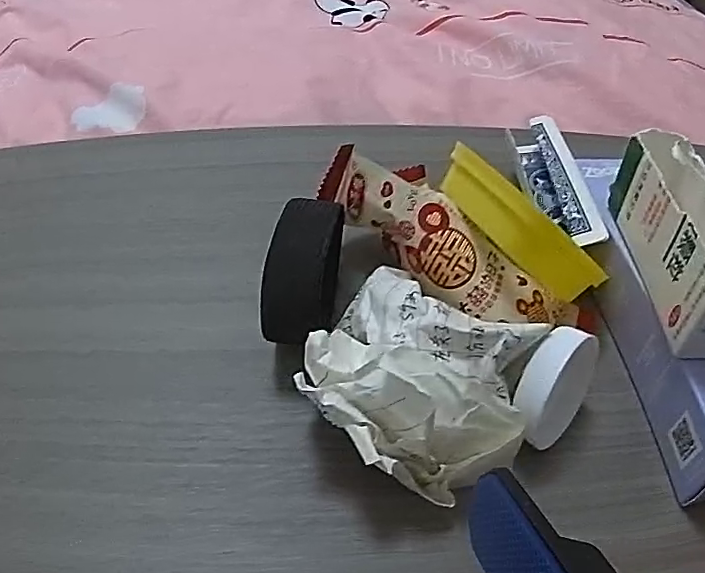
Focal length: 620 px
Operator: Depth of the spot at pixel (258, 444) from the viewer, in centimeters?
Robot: 19.5 centimeters.
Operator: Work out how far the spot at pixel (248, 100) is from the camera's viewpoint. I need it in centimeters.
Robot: 45.6 centimeters.
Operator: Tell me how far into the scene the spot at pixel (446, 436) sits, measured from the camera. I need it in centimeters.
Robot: 16.8 centimeters.
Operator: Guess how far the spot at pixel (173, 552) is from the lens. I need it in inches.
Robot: 6.6 inches.
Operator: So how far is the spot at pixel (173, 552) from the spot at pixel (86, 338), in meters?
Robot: 0.095 meters.
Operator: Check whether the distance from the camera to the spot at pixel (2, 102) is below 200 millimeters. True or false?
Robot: False.
